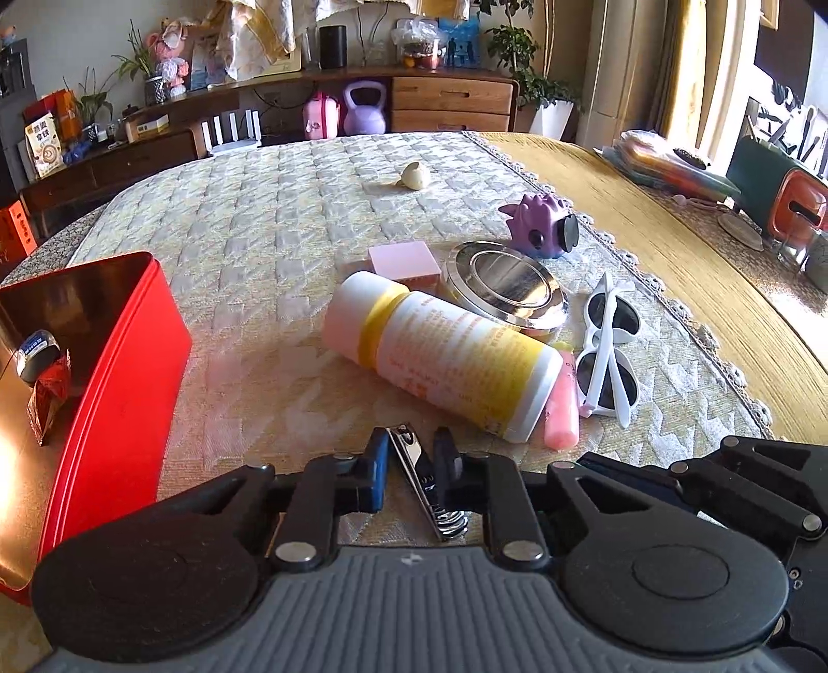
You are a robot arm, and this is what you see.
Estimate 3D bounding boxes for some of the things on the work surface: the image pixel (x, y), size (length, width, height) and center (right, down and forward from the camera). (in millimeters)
white yellow bottle: [501, 379]; [105, 33, 46]; [8, 14, 175] mm

